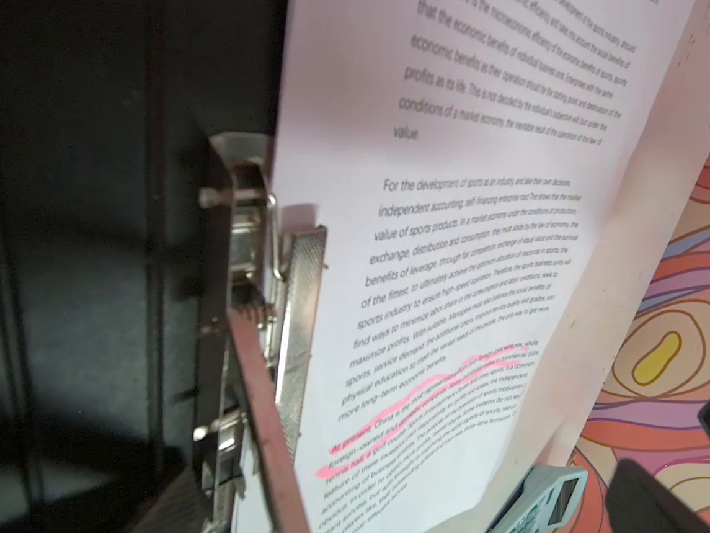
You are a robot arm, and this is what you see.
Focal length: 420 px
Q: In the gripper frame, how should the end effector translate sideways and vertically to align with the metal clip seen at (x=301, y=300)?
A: 2.0 centimetres to the left / 3.5 centimetres up
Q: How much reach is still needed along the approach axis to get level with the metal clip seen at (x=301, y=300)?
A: 2.2 centimetres
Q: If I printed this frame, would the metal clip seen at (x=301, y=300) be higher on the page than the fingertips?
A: yes
